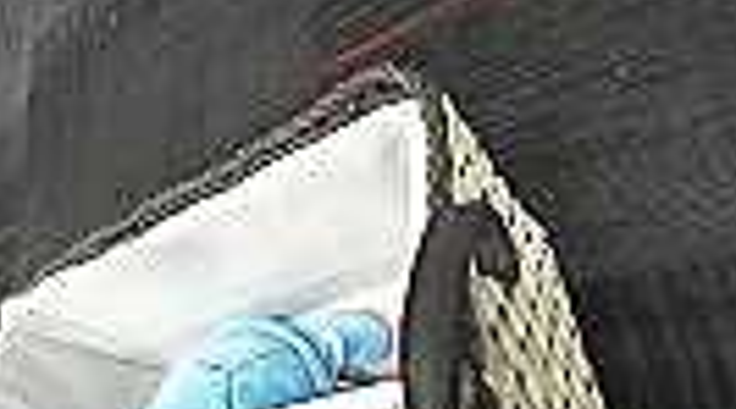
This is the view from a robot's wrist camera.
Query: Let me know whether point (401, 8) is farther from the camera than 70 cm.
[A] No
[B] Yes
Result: A
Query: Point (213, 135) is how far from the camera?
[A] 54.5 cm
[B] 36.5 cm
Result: A
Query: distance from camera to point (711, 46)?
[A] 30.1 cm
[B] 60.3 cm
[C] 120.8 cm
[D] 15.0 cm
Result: A
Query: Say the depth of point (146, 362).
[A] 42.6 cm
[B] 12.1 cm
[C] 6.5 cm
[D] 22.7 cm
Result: A
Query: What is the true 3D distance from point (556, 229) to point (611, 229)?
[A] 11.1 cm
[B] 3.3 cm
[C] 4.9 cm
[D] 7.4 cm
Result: B
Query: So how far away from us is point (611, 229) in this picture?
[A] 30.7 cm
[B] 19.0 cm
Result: A
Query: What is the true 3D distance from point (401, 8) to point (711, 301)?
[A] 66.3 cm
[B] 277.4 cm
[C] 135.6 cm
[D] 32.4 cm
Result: D
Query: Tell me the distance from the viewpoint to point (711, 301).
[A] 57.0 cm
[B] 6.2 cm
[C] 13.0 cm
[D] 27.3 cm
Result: D
